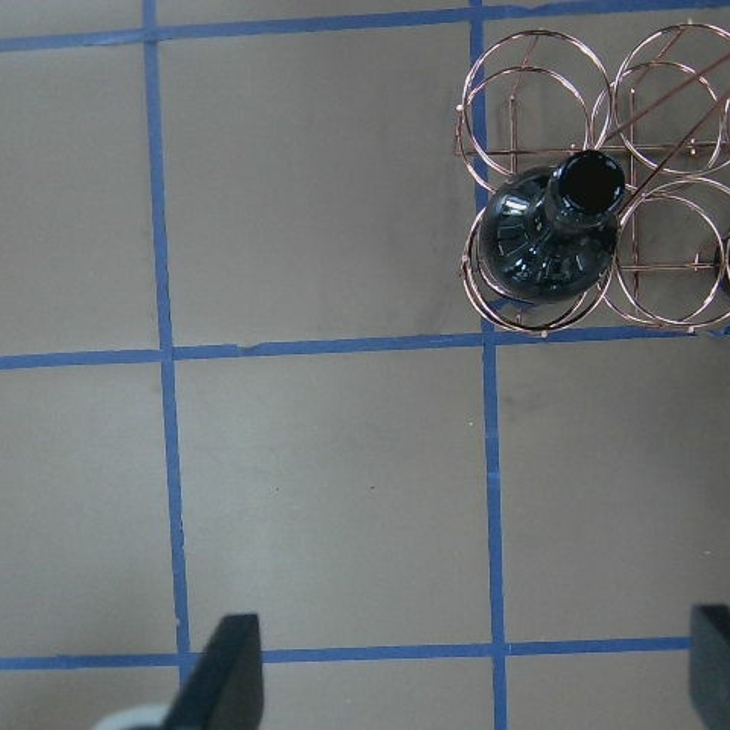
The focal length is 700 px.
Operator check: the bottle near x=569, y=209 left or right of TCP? right
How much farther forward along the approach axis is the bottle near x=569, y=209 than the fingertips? 12.1 centimetres
